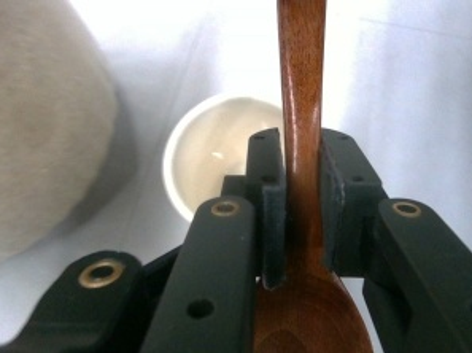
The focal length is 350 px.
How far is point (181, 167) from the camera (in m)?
0.145
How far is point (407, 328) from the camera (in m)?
0.069
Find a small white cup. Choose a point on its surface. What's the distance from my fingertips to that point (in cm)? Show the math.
Where the fingertips would meet: pixel (288, 176), depth: about 10.8 cm
Small white cup: pixel (207, 147), depth: about 15.7 cm
Ahead = object depth - fingertip depth = 15.7 - 10.8 = 4.9 cm
Right of the fingertips: about -3.5 cm
Down from the fingertips: about -1.5 cm
Total distance = sqrt(ahead^2 + right^2 + down^2) = sqrt(4.9^2 + (-3.5)^2 + (-1.5)^2) = 6.2 cm
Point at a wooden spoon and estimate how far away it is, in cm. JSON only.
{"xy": [312, 337], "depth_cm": 9.6}
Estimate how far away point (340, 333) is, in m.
0.096
